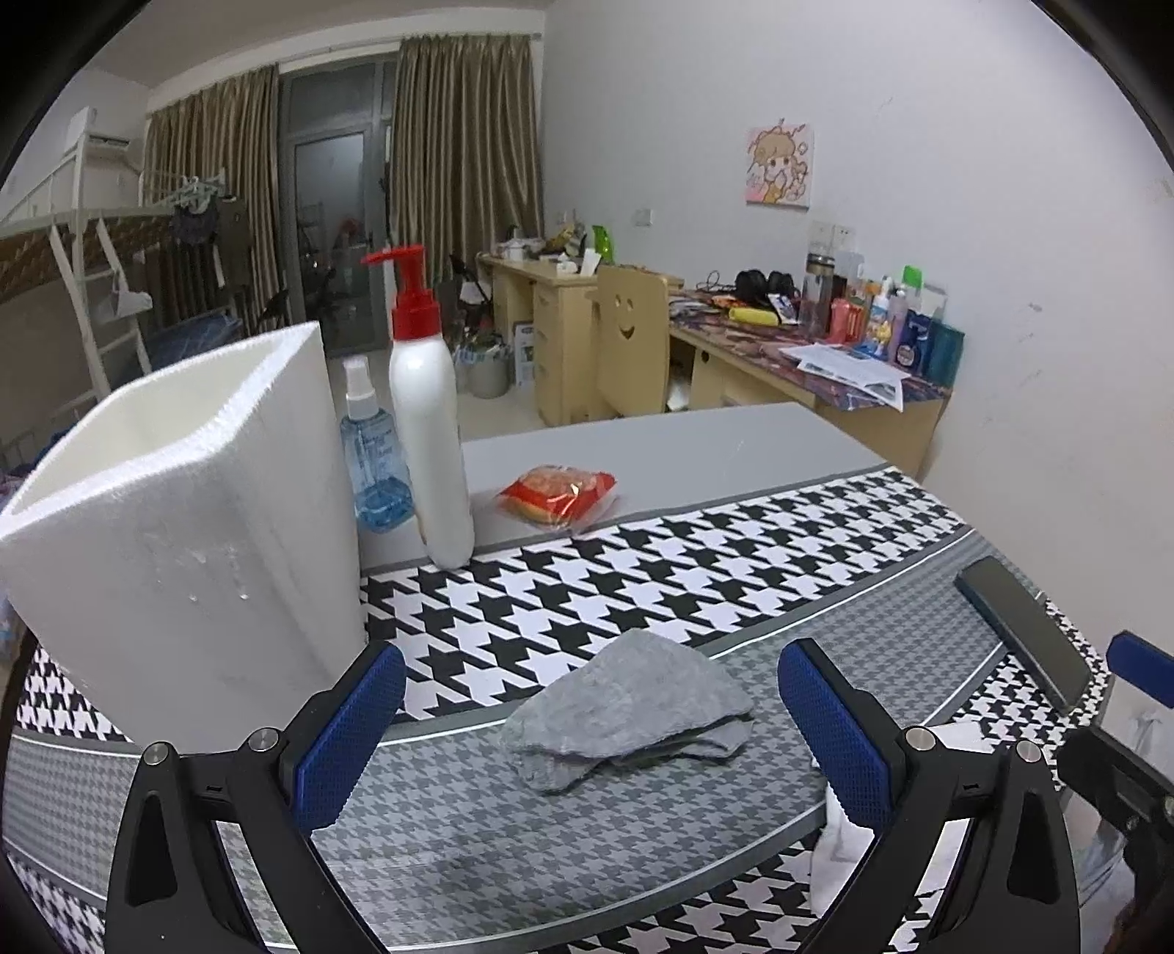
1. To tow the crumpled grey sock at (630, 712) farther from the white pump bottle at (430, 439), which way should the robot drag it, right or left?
right
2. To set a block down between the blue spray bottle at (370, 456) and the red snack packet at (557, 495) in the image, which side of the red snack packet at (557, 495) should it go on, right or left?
left
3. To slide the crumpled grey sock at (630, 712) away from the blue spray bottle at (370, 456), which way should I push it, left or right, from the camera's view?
right
